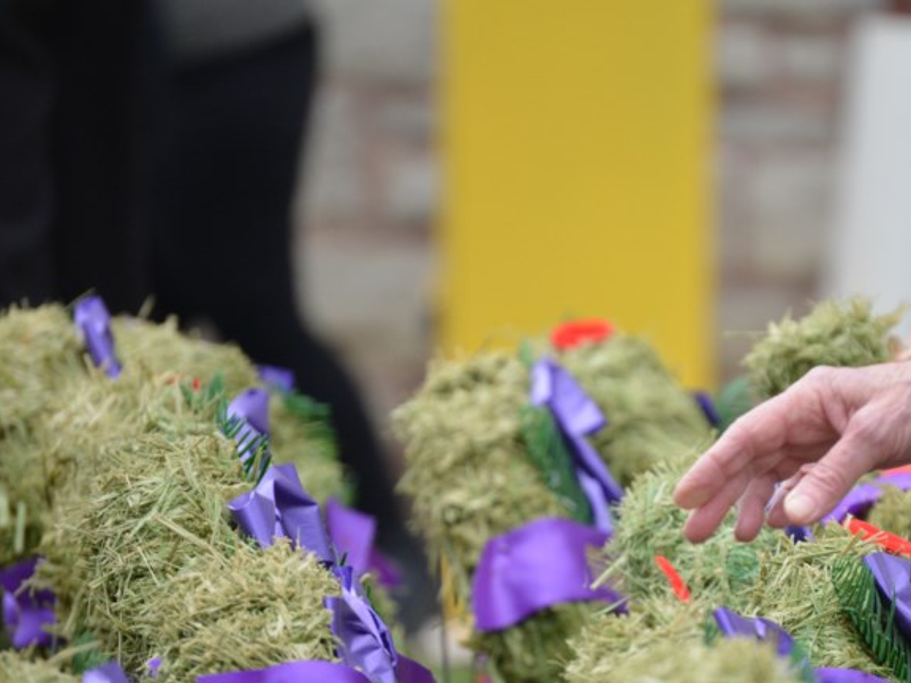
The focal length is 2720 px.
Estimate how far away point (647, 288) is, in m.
3.726
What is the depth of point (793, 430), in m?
1.386
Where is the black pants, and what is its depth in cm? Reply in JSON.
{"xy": [252, 241], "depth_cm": 273.4}
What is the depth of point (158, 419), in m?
1.403
